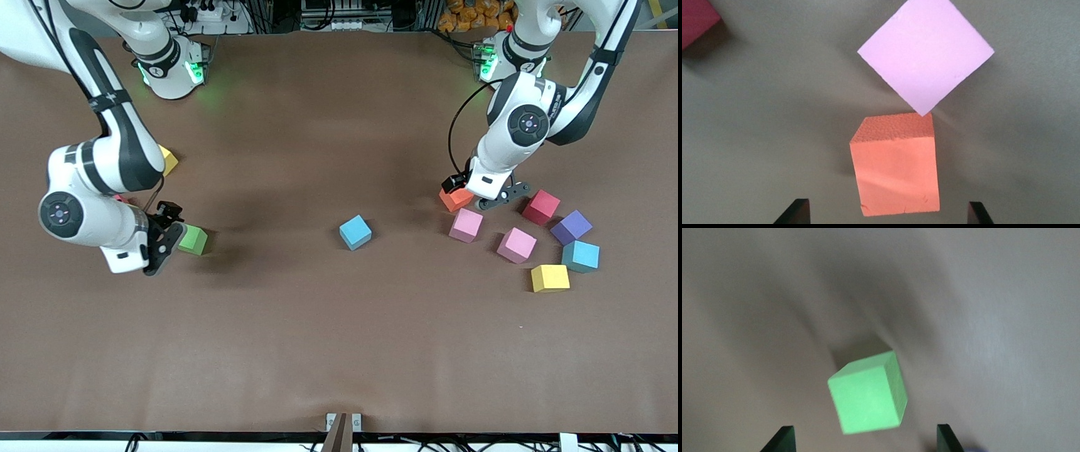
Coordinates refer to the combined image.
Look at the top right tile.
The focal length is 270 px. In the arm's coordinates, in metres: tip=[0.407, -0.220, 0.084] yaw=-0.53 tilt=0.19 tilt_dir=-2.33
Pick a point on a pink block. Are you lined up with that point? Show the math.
Pink block: at (925, 47)
Where the gripper would land: (894, 185)
Offset right in the picture: about 0.023 m
Offset up in the picture: about 0.097 m
Picture right, in the arm's axes = (cos(yaw), sin(yaw)) = (cos(-0.53), sin(-0.53)) = (0.863, -0.506)
Picture up, in the arm's axes = (-sin(yaw), cos(yaw)) = (0.506, 0.863)
Move = offset right * picture right + offset up * picture up = 0.023 * (0.863, -0.506) + 0.097 * (0.506, 0.863) = (0.069, 0.072) m
Target = tip + move = (0.407, -0.220) + (0.069, 0.072) = (0.476, -0.148) m
Distance to move = sqrt(0.069^2 + 0.072^2) = 0.100 m
Lined up (within 0.02 m)? 0.100 >= 0.02, so no
